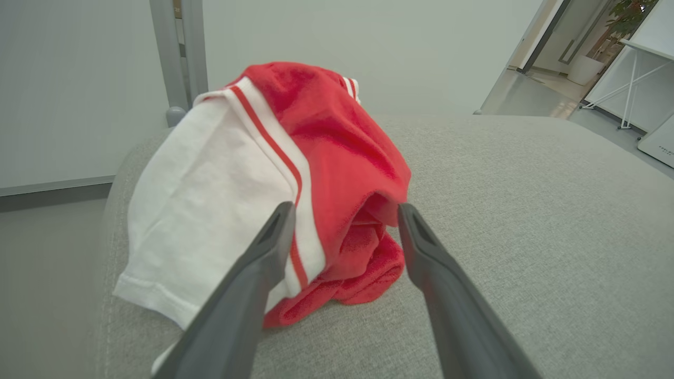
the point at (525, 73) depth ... 327.5 cm
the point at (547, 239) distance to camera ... 26.0 cm
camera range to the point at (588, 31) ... 314.8 cm
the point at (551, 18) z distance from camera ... 279.6 cm
